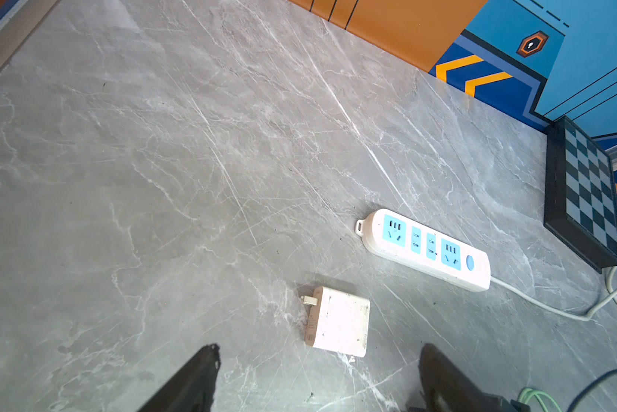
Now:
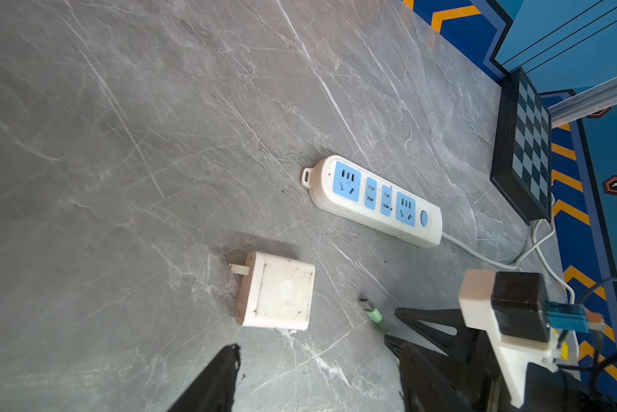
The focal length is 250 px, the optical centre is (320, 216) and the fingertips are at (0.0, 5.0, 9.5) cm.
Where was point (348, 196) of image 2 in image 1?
[396, 243]
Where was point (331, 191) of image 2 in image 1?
[381, 238]
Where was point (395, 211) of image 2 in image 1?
[440, 256]
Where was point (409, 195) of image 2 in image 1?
[453, 241]
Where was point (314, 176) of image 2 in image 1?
[366, 226]
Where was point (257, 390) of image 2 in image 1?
[322, 409]
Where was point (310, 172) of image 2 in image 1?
[362, 223]
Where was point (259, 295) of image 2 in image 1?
[326, 321]
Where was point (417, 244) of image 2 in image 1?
[466, 287]
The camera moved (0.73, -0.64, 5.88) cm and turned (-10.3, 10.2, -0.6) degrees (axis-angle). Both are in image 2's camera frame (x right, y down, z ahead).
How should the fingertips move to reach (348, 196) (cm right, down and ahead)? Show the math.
Same point in image 1: (396, 243)
Lens distortion: small
Without the rotation = (396, 243) rotated by (10.3, -10.2, 0.6) degrees = (349, 198)
Parallax in y = 198 - 196 = 2 px, too small to triangulate
Depth by eye ≈ 26.0 cm
Right of the camera ≈ 2.9 cm
Down from the camera ≈ -1.9 cm
Offset = (right, down, depth) - fingertips = (2.9, -1.9, 26.0) - (0.0, 5.0, 9.5) = (2.9, -6.9, 16.5) cm
If I closed now, would that point be between the fingertips? no
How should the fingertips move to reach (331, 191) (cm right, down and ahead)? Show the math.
Same point in image 1: (381, 238)
Lens distortion: small
Without the rotation = (381, 238) rotated by (10.3, -10.2, 0.6) degrees = (335, 193)
Parallax in x = 335 - 331 = 4 px, too small to triangulate
Depth by eye ≈ 25.0 cm
Right of the camera ≈ 1.1 cm
Down from the camera ≈ -2.3 cm
Offset = (right, down, depth) - fingertips = (1.1, -2.3, 25.0) - (0.0, 5.0, 9.5) = (1.1, -7.3, 15.5) cm
If I closed now, would that point be between the fingertips? no
